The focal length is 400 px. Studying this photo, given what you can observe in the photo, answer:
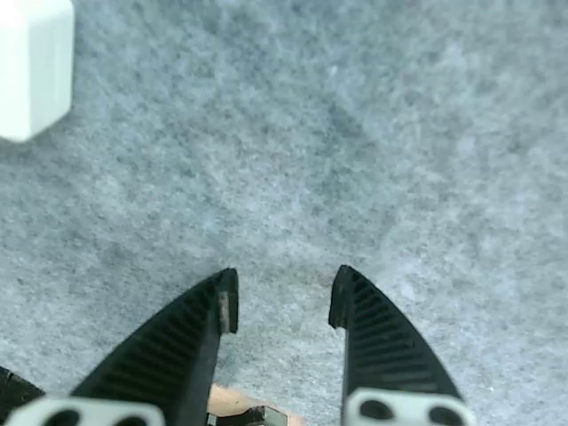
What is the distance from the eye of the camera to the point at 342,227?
0.12 m

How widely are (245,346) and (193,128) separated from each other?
0.294 feet

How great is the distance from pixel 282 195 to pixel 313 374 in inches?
3.36

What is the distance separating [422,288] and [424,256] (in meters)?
0.01

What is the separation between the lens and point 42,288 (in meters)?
0.14

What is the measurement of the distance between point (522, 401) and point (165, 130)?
170 mm

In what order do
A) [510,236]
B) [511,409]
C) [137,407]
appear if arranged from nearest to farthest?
[137,407] → [510,236] → [511,409]

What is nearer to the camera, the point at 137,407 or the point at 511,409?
the point at 137,407

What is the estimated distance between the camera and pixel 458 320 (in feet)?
0.46

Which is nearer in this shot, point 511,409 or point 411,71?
point 411,71

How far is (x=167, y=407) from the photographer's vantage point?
0.08m

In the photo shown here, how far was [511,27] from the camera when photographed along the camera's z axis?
0.09m

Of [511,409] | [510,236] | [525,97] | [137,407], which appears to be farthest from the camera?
[511,409]

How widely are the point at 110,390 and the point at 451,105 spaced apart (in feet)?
0.32

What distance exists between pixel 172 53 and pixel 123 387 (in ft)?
0.24

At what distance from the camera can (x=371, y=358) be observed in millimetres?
88

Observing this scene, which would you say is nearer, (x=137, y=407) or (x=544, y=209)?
(x=137, y=407)

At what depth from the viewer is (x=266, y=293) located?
13.8cm

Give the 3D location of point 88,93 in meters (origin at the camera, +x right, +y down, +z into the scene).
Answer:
(-0.048, -0.029, 0.102)

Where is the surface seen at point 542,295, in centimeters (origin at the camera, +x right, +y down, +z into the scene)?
(8.4, 2.7, 12.8)

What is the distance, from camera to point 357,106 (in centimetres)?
9.9

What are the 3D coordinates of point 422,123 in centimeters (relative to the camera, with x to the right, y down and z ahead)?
(3.6, -2.1, 10.0)

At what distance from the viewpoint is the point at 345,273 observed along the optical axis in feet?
0.41
